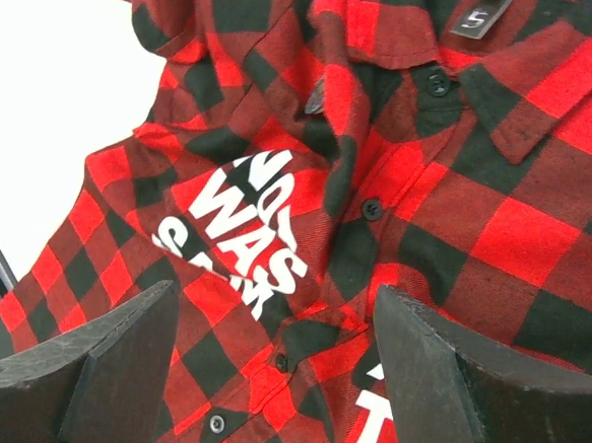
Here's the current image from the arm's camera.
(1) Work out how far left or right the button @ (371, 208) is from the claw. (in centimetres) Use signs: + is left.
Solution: -5.3
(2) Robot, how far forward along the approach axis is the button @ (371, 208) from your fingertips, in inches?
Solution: 3.7
